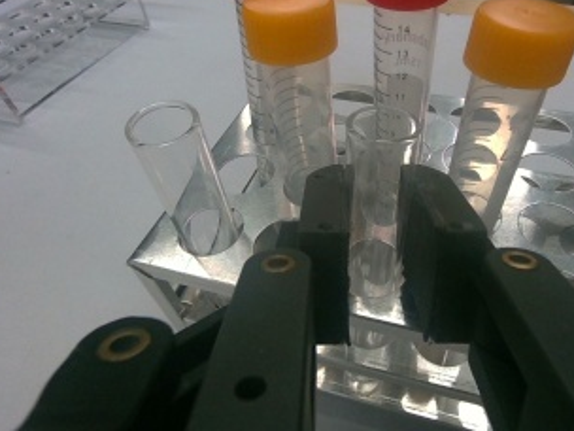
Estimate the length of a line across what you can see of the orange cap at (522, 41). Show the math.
True size ≈ 2.0 cm
Endpoints: (471, 28), (571, 55)
Apparent size = √((571 − 471)² + (55 − 28)²) = 104 px
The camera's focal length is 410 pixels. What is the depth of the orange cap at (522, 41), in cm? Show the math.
Distance = focal length × true size / apparent size = 410 × 2.0 / 104 = 7.9 cm
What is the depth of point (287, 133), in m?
0.109
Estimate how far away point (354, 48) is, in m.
0.343
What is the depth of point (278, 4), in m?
0.087
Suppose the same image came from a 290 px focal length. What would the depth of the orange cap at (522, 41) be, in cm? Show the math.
Distance = focal length × true size / apparent size = 290 × 2.0 / 104 = 5.6 cm
